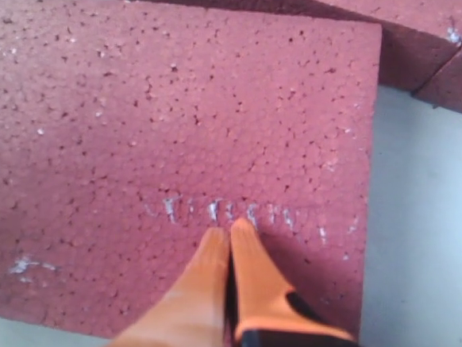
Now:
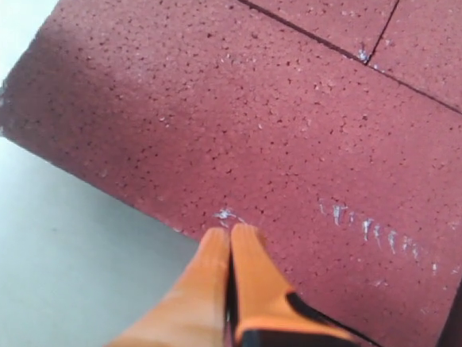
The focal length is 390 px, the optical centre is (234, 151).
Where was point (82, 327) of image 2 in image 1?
out of view
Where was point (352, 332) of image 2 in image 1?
out of view
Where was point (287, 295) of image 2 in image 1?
on the gripper
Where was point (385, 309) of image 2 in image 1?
out of view
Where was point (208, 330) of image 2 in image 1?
on the gripper
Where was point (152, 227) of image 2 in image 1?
hidden
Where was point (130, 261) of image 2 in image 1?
out of view
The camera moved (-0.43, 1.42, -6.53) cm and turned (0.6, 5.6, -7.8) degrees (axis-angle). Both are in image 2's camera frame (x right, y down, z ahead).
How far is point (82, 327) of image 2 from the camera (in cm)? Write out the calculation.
Same point in image 1: out of view, so can't triangulate
Estimated depth ≈ 21.7 cm
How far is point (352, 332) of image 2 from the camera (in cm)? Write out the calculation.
Same point in image 1: out of view, so can't triangulate
Estimated depth ≈ 17.7 cm
